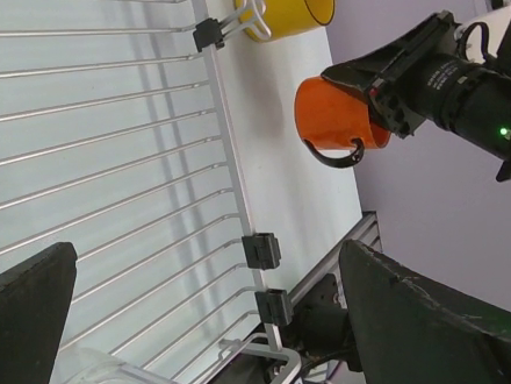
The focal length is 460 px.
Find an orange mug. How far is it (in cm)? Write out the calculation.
Location: (332, 120)
Edge pixels: (301, 85), (362, 155)
Span in pixels = √((362 − 301)² + (155 − 85)²) = 93 px
True span ≈ 10.2 cm
Depth = focal length × true span ÷ span in pixels = 460 × 10.2 ÷ 93 = 50.5 cm
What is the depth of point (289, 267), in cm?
57.5
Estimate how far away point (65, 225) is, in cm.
33.2
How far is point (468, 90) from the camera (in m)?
0.354
